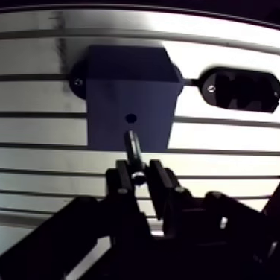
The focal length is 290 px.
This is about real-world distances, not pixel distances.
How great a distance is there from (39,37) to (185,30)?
0.470ft

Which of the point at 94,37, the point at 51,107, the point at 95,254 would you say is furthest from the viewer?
the point at 95,254

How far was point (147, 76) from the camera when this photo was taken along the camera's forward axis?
0.739ft

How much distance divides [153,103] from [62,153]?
0.173 m

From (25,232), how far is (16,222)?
1.06 inches

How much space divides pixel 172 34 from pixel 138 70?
72 millimetres

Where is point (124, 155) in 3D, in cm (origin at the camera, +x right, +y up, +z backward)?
(-2.1, -1.9, -36.5)

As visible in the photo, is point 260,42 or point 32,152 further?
point 32,152

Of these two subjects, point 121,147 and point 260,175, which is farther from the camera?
point 260,175

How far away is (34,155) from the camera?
35.6 centimetres

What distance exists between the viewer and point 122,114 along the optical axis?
0.238 meters

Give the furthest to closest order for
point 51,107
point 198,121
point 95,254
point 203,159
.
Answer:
point 95,254 → point 203,159 → point 198,121 → point 51,107

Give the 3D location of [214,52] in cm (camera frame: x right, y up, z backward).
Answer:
(7.9, 8.9, -27.9)

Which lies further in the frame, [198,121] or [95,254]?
[95,254]

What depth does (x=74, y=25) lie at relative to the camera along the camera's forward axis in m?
0.249

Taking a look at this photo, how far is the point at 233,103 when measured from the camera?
0.277 m

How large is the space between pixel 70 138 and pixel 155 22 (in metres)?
0.172

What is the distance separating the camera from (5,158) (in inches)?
14.06

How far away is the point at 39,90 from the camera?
11.57 inches

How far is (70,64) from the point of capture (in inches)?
10.89

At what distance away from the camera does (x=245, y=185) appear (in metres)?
0.425

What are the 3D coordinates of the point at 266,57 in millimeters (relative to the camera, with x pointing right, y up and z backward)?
(143, 89, -286)

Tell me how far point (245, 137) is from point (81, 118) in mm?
210
